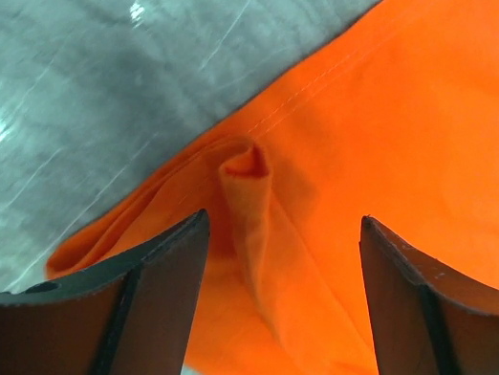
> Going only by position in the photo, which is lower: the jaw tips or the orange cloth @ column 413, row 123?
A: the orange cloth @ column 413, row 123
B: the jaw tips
B: the jaw tips
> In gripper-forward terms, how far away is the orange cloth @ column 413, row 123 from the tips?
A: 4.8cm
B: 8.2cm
B: 8.2cm
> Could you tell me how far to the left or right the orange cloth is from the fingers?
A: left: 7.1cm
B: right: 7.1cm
B: right: 7.1cm
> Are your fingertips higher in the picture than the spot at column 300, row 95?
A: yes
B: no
B: no
